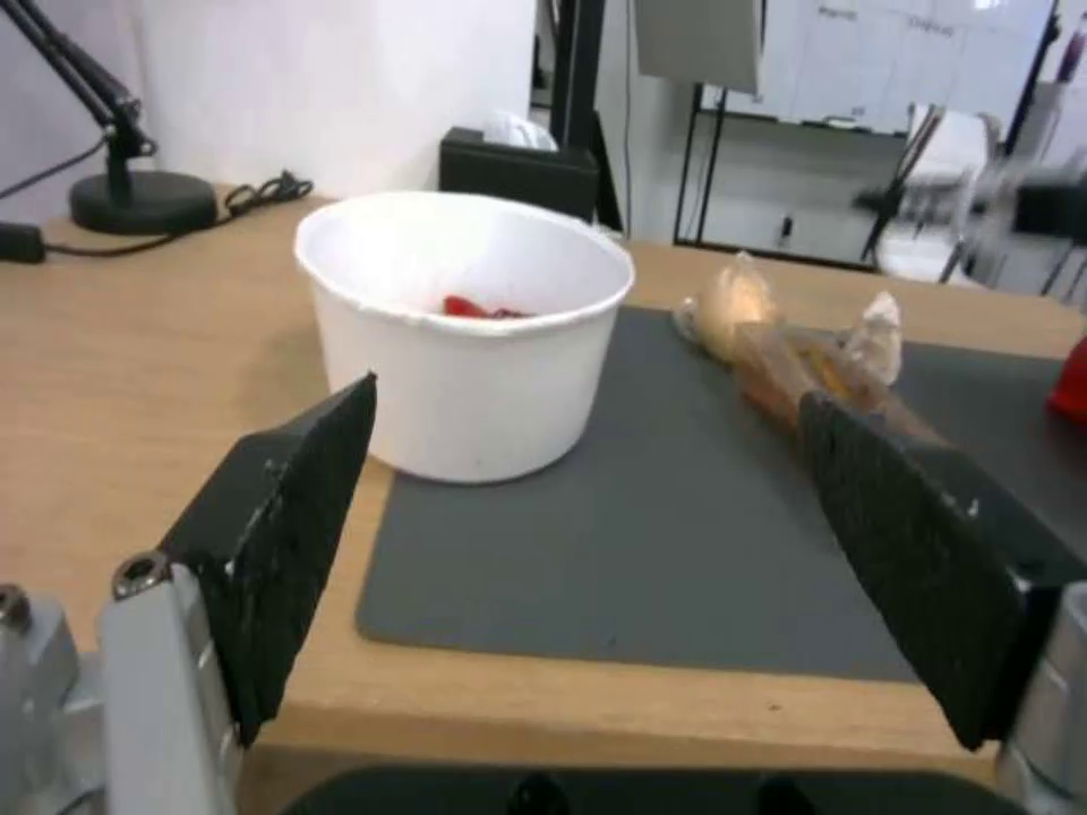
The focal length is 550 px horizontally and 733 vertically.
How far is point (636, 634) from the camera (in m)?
0.287
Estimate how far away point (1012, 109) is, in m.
2.930
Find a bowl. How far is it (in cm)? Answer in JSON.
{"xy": [464, 327], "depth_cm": 28.9}
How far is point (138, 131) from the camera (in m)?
0.627
